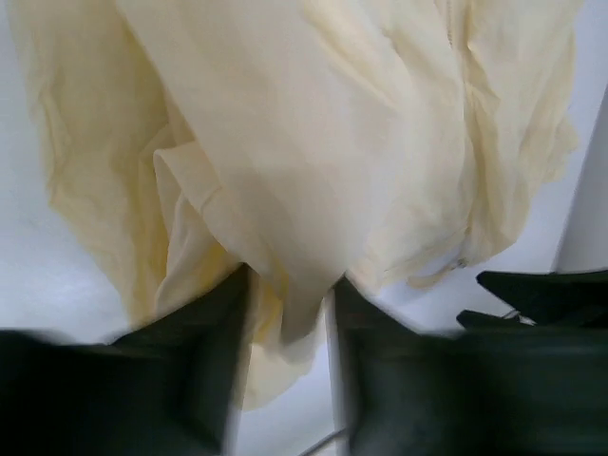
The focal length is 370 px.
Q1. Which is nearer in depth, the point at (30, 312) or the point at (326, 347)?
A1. The point at (30, 312)

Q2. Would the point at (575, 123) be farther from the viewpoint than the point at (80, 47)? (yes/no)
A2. Yes

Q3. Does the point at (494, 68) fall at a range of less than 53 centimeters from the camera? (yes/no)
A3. Yes

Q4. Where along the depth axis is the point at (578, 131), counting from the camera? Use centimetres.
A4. ~56.5 centimeters

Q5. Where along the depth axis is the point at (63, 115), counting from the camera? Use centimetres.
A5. ~17.4 centimeters

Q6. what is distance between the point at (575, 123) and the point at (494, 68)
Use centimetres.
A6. ~31.6 centimeters

